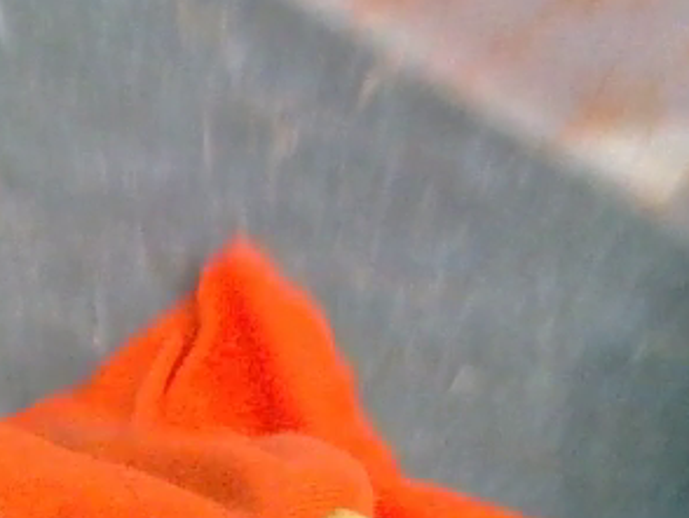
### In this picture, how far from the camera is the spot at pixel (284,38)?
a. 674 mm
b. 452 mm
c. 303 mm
b

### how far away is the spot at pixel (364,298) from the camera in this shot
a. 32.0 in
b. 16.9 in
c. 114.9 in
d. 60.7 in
b

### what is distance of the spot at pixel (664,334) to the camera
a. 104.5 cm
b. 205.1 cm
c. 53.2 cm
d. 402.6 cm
c

